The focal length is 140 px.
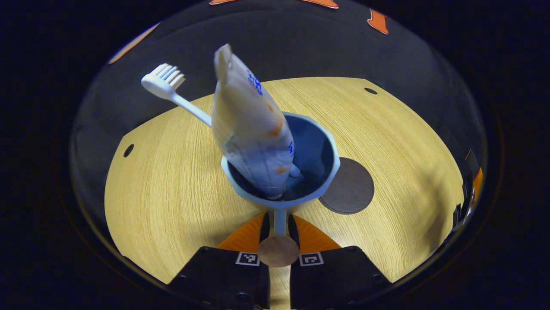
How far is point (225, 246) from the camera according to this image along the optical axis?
7.6 cm

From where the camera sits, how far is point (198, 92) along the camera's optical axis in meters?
0.401

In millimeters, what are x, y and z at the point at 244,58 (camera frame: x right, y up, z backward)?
(-97, 357, -336)

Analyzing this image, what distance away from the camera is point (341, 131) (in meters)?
0.298

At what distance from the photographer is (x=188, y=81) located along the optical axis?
13.39 inches

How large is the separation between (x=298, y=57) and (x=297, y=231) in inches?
21.43

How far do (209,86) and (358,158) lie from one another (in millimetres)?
515

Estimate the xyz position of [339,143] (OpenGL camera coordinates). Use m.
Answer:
(0.139, 0.029, -0.276)

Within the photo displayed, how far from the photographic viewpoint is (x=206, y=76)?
0.353 m

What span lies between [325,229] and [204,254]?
17.4cm

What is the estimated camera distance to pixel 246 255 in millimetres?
65

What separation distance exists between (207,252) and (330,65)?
670 millimetres

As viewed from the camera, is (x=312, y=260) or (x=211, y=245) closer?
(x=312, y=260)

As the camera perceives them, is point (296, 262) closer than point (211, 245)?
Yes

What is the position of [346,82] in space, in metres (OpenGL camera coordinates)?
(0.306, 0.359, -0.463)

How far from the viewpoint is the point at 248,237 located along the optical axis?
9.2 centimetres

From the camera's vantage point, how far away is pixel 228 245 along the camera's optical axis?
0.252 ft

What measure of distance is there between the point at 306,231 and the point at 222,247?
70mm

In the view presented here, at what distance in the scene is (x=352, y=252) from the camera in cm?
5.7

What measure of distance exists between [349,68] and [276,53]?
1.106ft
